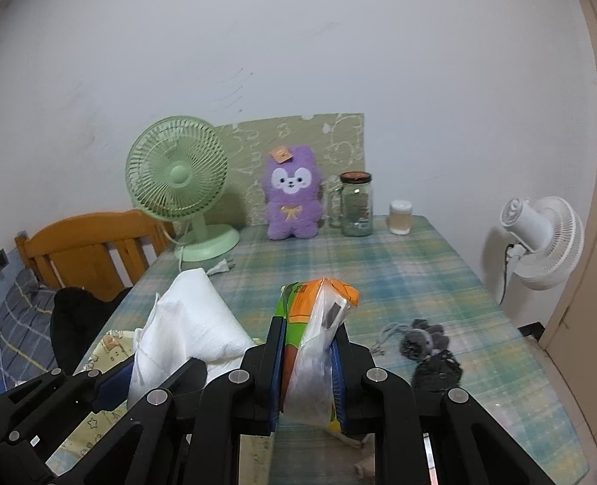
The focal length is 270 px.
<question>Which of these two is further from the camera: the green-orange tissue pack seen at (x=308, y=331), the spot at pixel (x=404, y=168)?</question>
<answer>spot at pixel (x=404, y=168)</answer>
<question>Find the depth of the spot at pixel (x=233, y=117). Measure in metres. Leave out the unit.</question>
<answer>0.604</answer>
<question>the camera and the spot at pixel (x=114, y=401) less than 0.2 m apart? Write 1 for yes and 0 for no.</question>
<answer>1</answer>
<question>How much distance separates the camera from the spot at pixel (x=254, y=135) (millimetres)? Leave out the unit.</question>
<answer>626</answer>
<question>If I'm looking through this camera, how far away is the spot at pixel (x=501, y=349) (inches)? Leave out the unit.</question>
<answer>10.5</answer>
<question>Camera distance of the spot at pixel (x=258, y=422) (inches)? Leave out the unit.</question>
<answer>2.5</answer>
